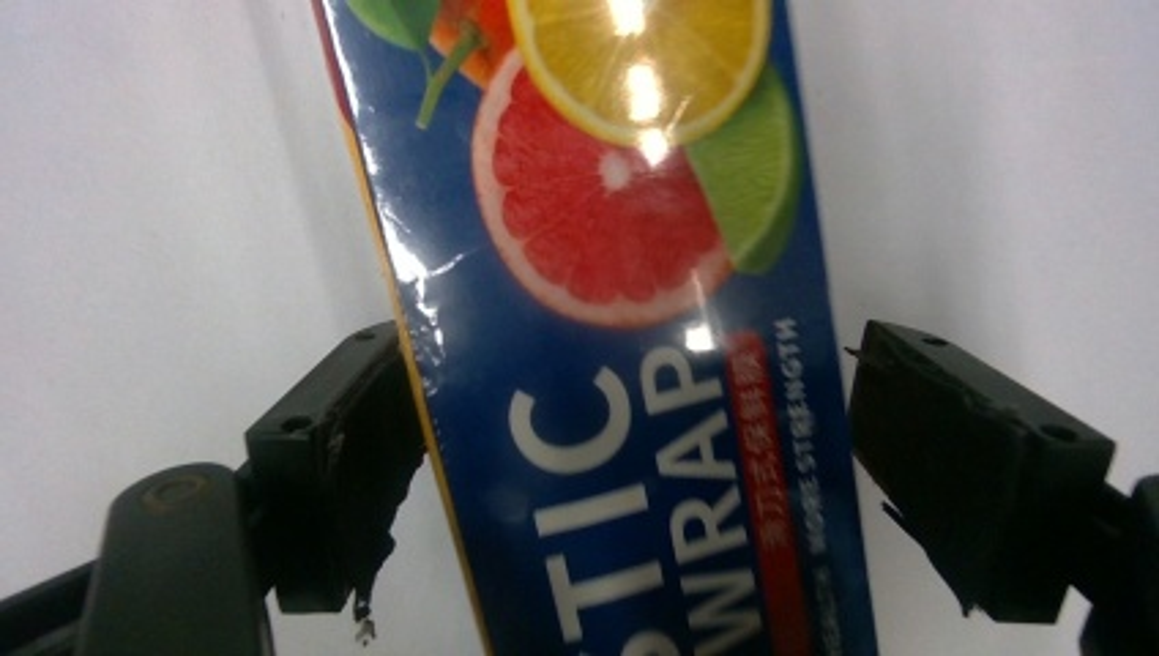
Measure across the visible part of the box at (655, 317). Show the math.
Physical span ≈ 5.0 cm
Opposite edges: (411, 352), (828, 294)
Span in the image = sqrt((828 - 411)^2 + (352 - 294)^2) = 421 px
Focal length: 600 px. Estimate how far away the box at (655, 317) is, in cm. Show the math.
Distance from the camera = focal length * physical span / span in the image = 600 * 5.0 / 421 = 7.1 cm
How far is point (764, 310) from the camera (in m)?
0.071
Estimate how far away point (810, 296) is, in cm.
7.2
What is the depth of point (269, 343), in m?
0.115
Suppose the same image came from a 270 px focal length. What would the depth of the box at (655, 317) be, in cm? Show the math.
Distance from the camera = focal length * physical span / span in the image = 270 * 5.0 / 421 = 3.2 cm
